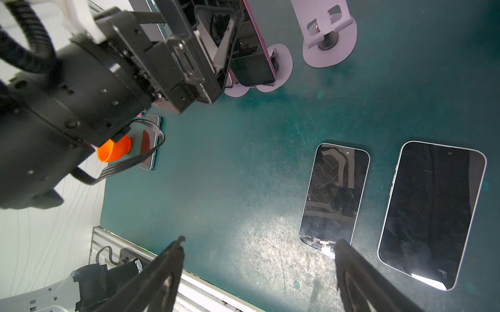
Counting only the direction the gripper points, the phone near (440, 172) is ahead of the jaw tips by 4.1 inches.
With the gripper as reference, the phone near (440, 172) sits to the right.
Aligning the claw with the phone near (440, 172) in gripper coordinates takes 8.2 inches right and 1.0 inches down.
